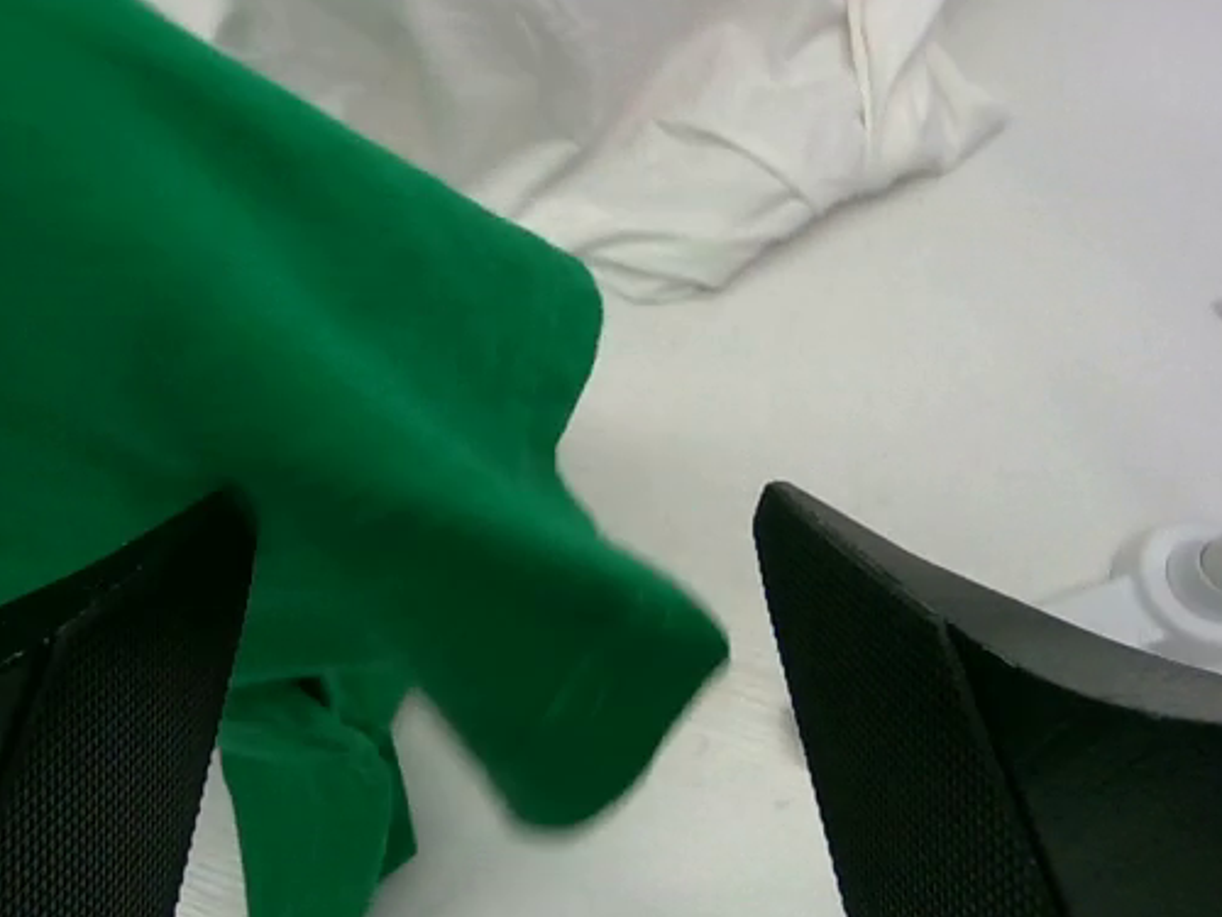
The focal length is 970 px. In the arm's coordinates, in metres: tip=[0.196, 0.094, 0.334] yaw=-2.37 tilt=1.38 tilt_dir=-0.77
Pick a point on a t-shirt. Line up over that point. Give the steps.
T-shirt: pixel (59, 279)
Where the gripper would land: (627, 750)
Offset right in the picture ≈ -0.052 m
Offset up in the picture ≈ 0.014 m
Picture right, in the arm's axes = (cos(yaw), sin(yaw)) = (cos(-2.37), sin(-2.37)) = (-0.717, -0.697)
Picture up, in the arm's axes = (-sin(yaw), cos(yaw)) = (0.697, -0.717)
Move = offset right · picture right + offset up · picture up = -0.052 · (-0.717, -0.697) + 0.014 · (0.697, -0.717) = (0.047, 0.026) m
Goal = tip + move = (0.196, 0.094) + (0.047, 0.026) = (0.243, 0.120) m
Length of the move = √(0.047² + 0.026²) = 0.054 m
Lined up before the move (within 0.02 m)? 0.054 ≥ 0.02, so no
